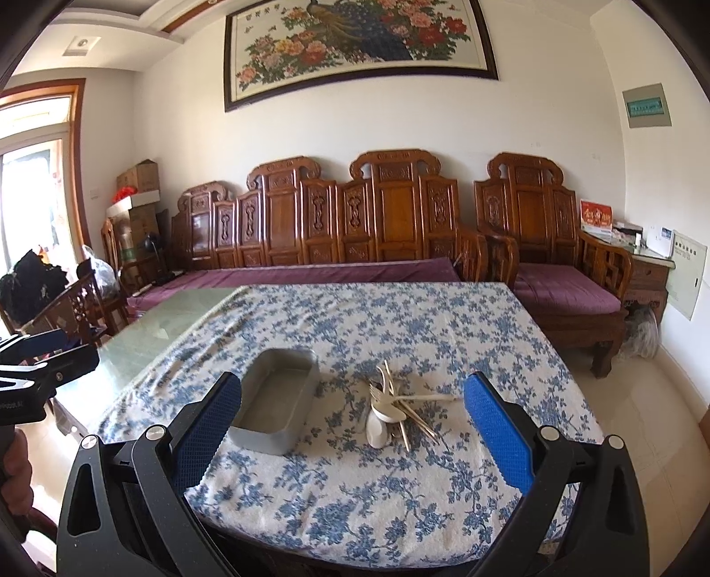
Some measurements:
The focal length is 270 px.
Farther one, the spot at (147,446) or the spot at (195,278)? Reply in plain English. From the camera's viewpoint, the farther of the spot at (147,446) and the spot at (195,278) is the spot at (195,278).
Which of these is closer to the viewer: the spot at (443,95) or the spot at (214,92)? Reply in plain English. Between the spot at (443,95) and the spot at (214,92), the one more in the foreground is the spot at (443,95).
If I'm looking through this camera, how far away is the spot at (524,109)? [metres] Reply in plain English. The spot at (524,109) lies at roughly 1.12 m from the camera.
